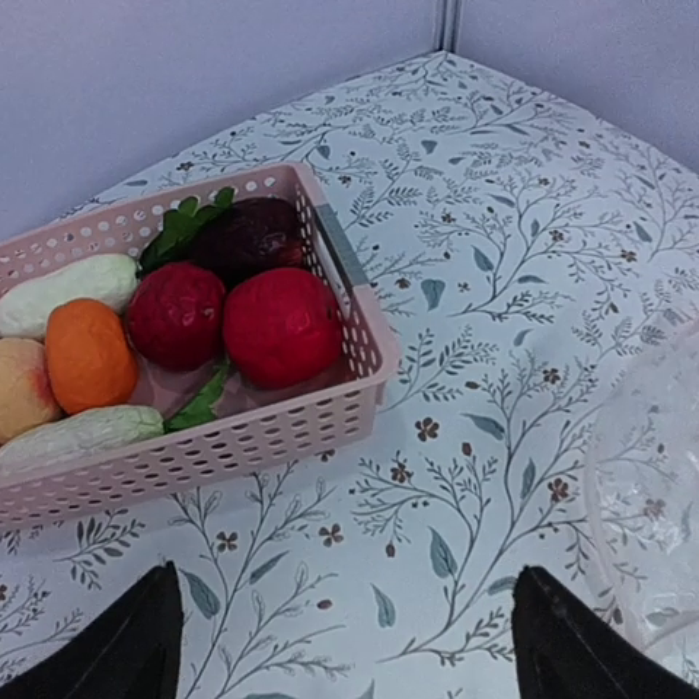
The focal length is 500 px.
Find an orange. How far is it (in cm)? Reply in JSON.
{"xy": [89, 356], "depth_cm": 27.4}
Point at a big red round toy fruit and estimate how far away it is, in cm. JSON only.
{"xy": [283, 335], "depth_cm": 28.2}
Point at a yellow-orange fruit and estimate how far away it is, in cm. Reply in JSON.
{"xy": [8, 392], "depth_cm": 25.9}
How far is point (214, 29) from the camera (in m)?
0.473
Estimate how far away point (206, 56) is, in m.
0.488
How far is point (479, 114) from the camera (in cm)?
57.7
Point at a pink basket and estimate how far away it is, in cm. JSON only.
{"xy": [335, 415], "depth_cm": 26.8}
